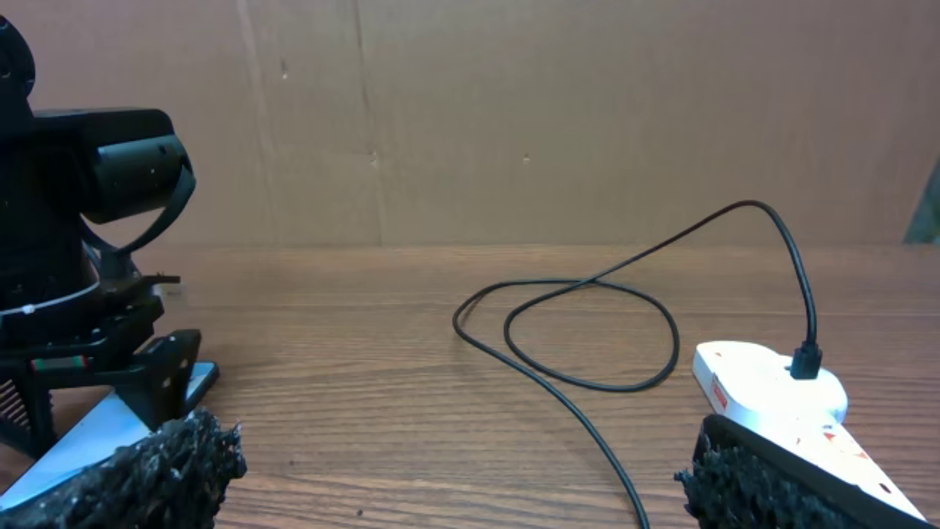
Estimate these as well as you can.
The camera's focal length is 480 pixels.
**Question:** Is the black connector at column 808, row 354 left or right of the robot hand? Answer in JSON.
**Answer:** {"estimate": "right"}

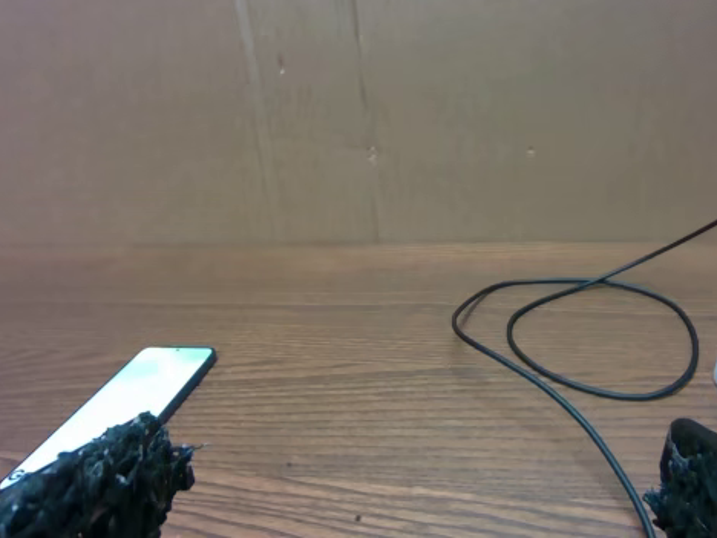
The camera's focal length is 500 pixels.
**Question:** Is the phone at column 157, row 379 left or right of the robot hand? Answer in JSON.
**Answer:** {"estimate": "left"}

